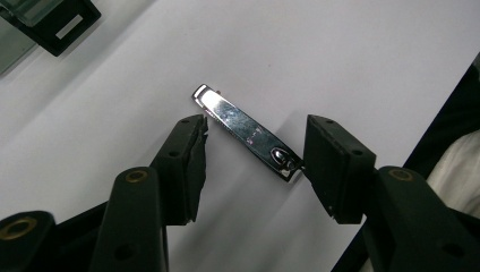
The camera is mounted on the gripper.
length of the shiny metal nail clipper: 5.6 cm
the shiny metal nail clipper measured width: 1.1 cm
